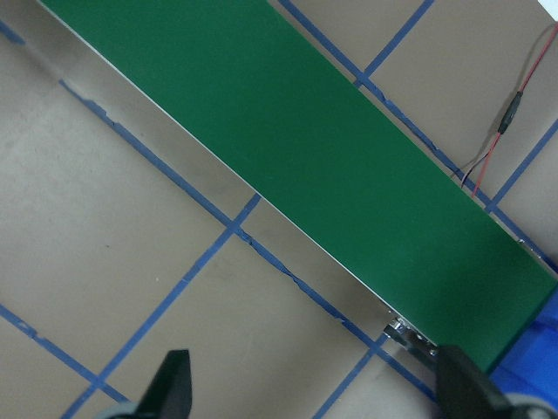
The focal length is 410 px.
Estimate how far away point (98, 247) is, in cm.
46.1
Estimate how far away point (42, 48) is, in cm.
43.7
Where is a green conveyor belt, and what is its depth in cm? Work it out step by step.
Location: (225, 65)
Edge pixels: (260, 192), (351, 86)
Size in the image = √((351 − 260)² + (192 − 86)²) = 140 px
Actual size ≈ 14.3 cm
Distance = focal length × actual size / size in the image = 410 × 14.3 / 140 = 41.9 cm
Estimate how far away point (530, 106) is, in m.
0.520
